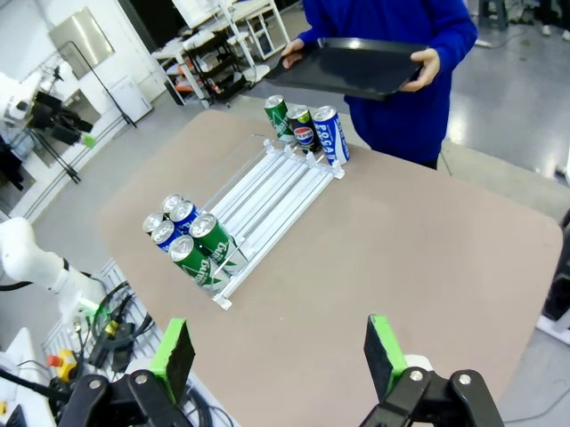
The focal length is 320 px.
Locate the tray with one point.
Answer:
(357, 67)

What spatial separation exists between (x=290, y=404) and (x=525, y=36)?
3.804 m

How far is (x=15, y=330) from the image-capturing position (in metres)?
2.296

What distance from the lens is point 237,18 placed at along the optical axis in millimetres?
2768

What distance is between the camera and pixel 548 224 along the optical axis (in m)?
0.445

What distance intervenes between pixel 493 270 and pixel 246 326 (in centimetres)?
43.3

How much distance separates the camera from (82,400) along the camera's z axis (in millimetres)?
72

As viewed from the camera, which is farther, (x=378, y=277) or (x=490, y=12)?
(x=490, y=12)

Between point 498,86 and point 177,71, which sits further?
point 177,71

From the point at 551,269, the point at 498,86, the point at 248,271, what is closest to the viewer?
the point at 551,269

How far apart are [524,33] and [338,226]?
3.574 meters

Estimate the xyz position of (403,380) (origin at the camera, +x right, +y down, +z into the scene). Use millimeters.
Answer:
(37, 49, 87)

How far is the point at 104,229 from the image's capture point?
0.919 m

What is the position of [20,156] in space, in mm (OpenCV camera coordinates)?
(-3311, -817, 3012)

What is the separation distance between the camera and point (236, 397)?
0.472 metres

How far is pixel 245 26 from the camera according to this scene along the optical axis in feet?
11.227

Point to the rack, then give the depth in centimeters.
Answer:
(267, 192), 73.0 centimeters

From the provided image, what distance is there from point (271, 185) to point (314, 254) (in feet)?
0.740

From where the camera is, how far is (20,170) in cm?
313.1
